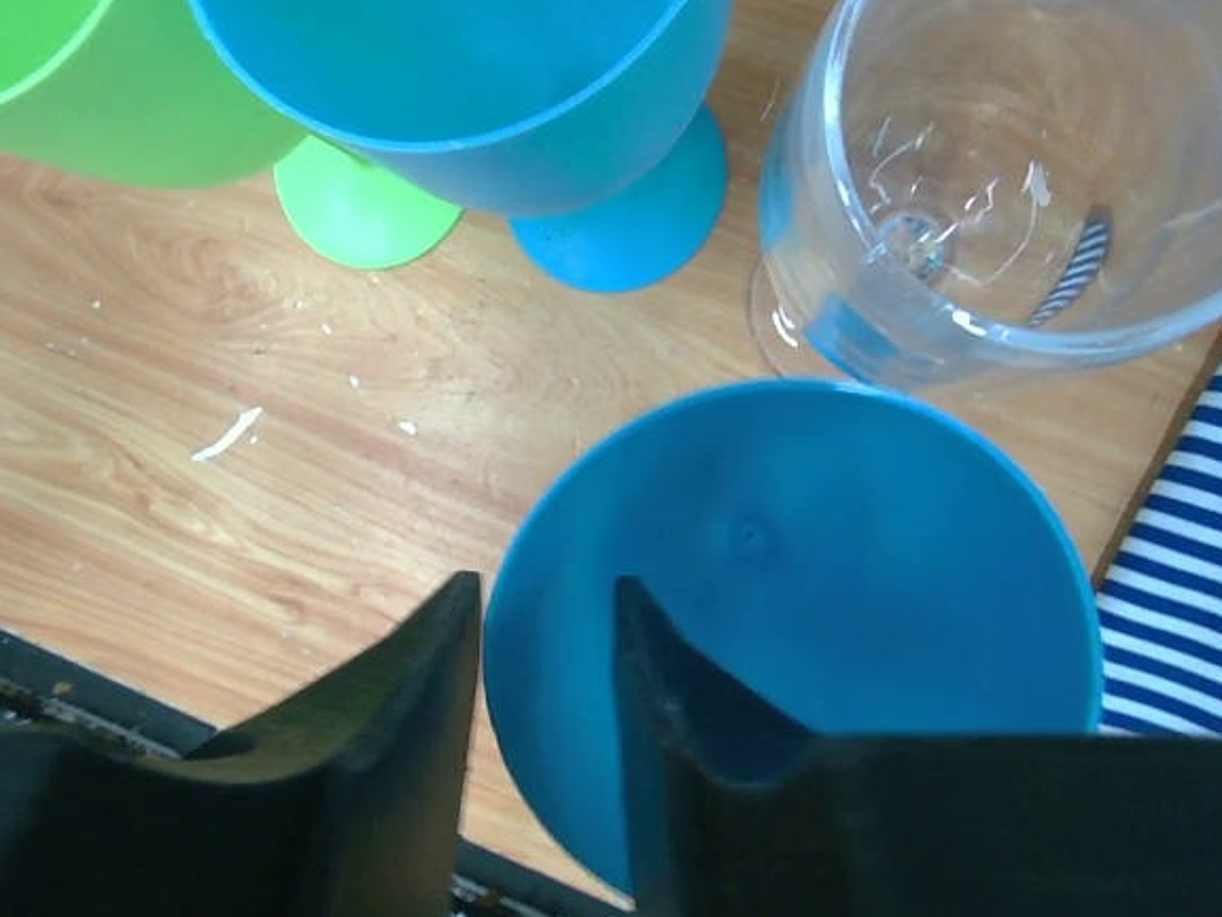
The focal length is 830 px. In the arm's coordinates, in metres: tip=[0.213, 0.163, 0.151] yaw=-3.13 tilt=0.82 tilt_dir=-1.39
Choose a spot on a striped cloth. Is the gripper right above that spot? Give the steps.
Striped cloth: at (1184, 591)
Going straight down, the gripper lands at: (545, 597)
Offset right in the image ≈ 0.169 m
Offset up in the image ≈ -0.017 m
Image right, in the arm's axes = (cos(yaw), sin(yaw)) = (cos(-3.13), sin(-3.13)) = (-1.000, -0.012)
Image up, in the arm's axes = (-sin(yaw), cos(yaw)) = (0.012, -1.000)
Move = offset right × image right + offset up × image up = 0.169 × (-1.000, -0.012) + (-0.017) × (0.012, -1.000) = (-0.169, 0.015) m
Target = tip + move = (0.213, 0.163) + (-0.169, 0.015) = (0.044, 0.178) m
Distance to move = √((-0.169)² + 0.015²) = 0.170 m
Lined up (within 0.02 m)? 0.170 ≥ 0.02, so no
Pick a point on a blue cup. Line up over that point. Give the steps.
Blue cup: at (845, 546)
Going straight down, the gripper lands at: (545, 597)
Offset right in the image ≈ 0.053 m
Offset up in the image ≈ 0.009 m
Image right, in the arm's axes = (cos(yaw), sin(yaw)) = (cos(-3.13), sin(-3.13)) = (-1.000, -0.012)
Image up, in the arm's axes = (-sin(yaw), cos(yaw)) = (0.012, -1.000)
Move = offset right × image right + offset up × image up = 0.053 × (-1.000, -0.012) + 0.009 × (0.012, -1.000) = (-0.053, -0.010) m
Target = tip + move = (0.213, 0.163) + (-0.053, -0.010) = (0.160, 0.153) m
Distance to move = √((-0.053)² + (-0.010)²) = 0.054 m
Lined up before moving (within 0.02 m)? 0.054 ≥ 0.02, so no
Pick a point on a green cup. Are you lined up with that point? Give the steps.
Green cup: at (100, 81)
Going straight down, the gripper lands at: (545, 597)
Offset right in the image ≈ -0.070 m
Offset up in the image ≈ 0.087 m
Image right, in the arm's axes = (cos(yaw), sin(yaw)) = (cos(-3.13), sin(-3.13)) = (-1.000, -0.012)
Image up, in the arm's axes = (-sin(yaw), cos(yaw)) = (0.012, -1.000)
Move = offset right × image right + offset up × image up = -0.070 × (-1.000, -0.012) + 0.087 × (0.012, -1.000) = (0.071, -0.086) m
Target = tip + move = (0.213, 0.163) + (0.071, -0.086) = (0.284, 0.077) m
Distance to move = √(0.071² + (-0.086)²) = 0.112 m
Lined up (within 0.02 m)? 0.112 ≥ 0.02, so no
